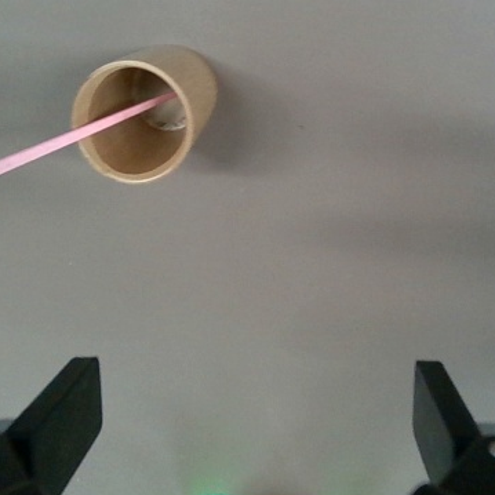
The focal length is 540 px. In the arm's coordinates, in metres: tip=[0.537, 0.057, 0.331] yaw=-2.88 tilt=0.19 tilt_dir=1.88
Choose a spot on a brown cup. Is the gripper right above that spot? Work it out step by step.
Brown cup: at (195, 91)
Spot straight below the gripper: (278, 133)
Gap right in the picture ≈ -0.055 m
Gap up in the picture ≈ 0.052 m
Picture right, in the arm's axes = (cos(yaw), sin(yaw)) = (cos(-2.88), sin(-2.88)) = (-0.966, -0.259)
Picture up, in the arm's axes = (-sin(yaw), cos(yaw)) = (0.259, -0.966)
Move = gap right × picture right + gap up × picture up = -0.055 × (-0.966, -0.259) + 0.052 × (0.259, -0.966) = (0.067, -0.036) m
New position = tip + move = (0.537, 0.057) + (0.067, -0.036) = (0.604, 0.021) m
Distance to move = √(0.067² + (-0.036)²) = 0.076 m
Lined up (within 0.02 m)? 0.076 ≥ 0.02, so no
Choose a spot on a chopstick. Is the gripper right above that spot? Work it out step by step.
Chopstick: at (47, 148)
Spot straight below the gripper: (278, 133)
Gap right in the picture ≈ -0.130 m
Gap up in the picture ≈ 0.032 m, ignoring height (the point only appears below the landing spot because of the viewpoint)
Picture right, in the arm's axes = (cos(yaw), sin(yaw)) = (cos(-2.88), sin(-2.88)) = (-0.966, -0.259)
Picture up, in the arm's axes = (-sin(yaw), cos(yaw)) = (0.259, -0.966)
Move = gap right × picture right + gap up × picture up = -0.130 × (-0.966, -0.259) + 0.032 × (0.259, -0.966) = (0.134, 0.003) m
New position = tip + move = (0.537, 0.057) + (0.134, 0.003) = (0.671, 0.060) m
Distance to move = √(0.134² + 0.003²) = 0.134 m
Lined up (within 0.02 m)? 0.134 ≥ 0.02, so no
